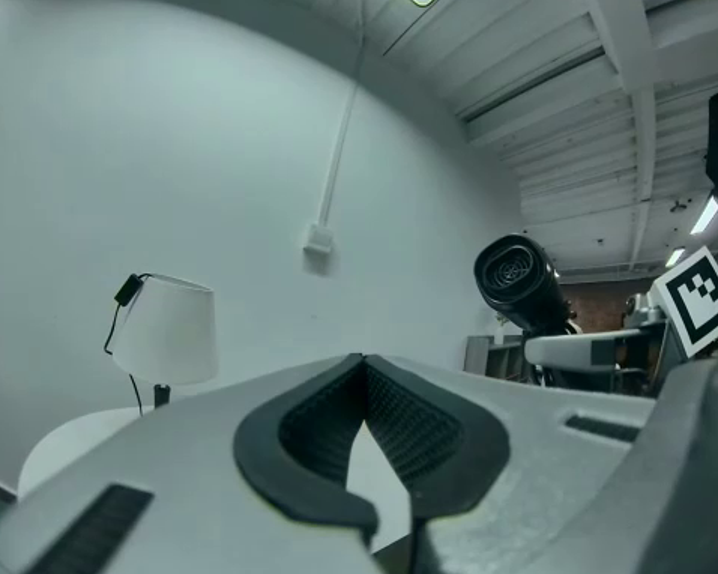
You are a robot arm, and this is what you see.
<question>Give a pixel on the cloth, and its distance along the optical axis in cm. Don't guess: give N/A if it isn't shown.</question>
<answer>N/A</answer>
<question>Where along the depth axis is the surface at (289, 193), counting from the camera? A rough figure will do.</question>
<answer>71 cm</answer>
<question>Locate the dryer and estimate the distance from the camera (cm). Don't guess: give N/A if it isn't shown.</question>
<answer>(523, 284), 16 cm</answer>
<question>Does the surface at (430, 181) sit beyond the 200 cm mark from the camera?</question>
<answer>no</answer>
